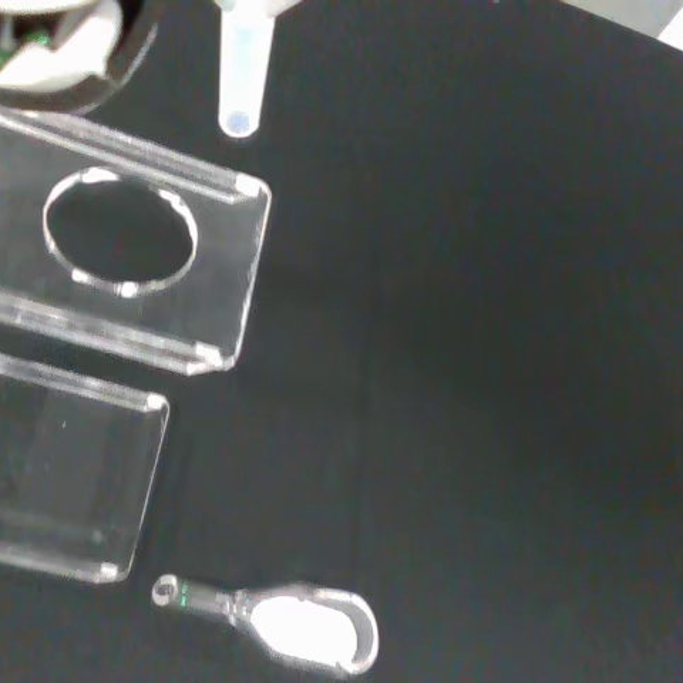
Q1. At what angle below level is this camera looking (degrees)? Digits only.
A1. 51

